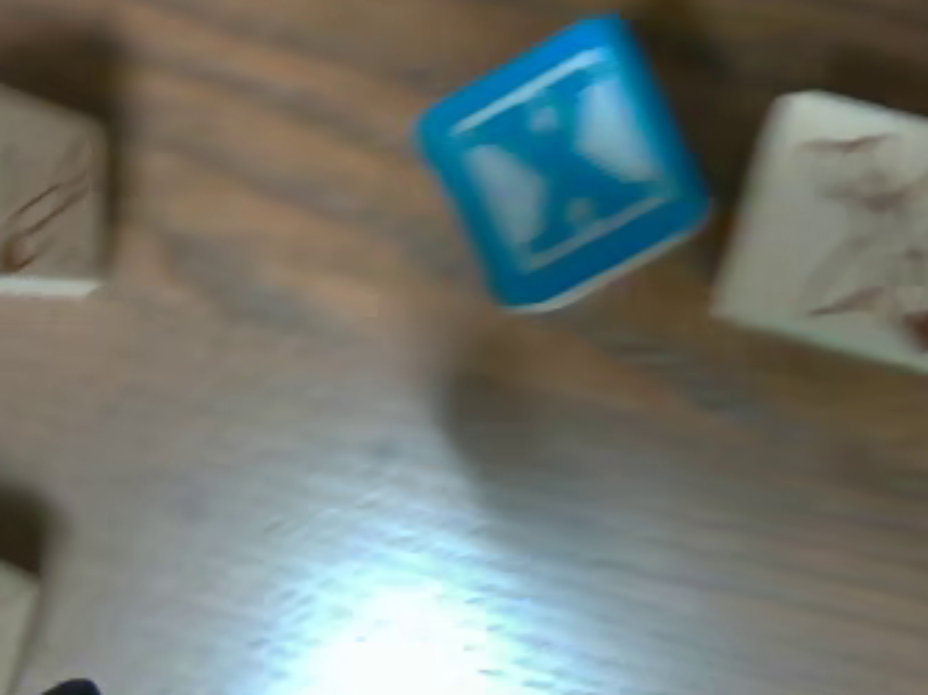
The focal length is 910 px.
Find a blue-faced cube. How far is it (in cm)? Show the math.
Location: (557, 159)
Endpoints: (509, 63), (621, 274)
Span in the image = sqrt((621 - 509)**2 + (274 - 63)**2) = 239 px
Actual span ~ 3.2 cm
Distance = focal length * actual span / span in the image = 910 * 3.2 / 239 = 12.2 cm
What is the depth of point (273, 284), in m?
0.159
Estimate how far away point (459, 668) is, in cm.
16.2
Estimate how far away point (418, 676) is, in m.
0.163
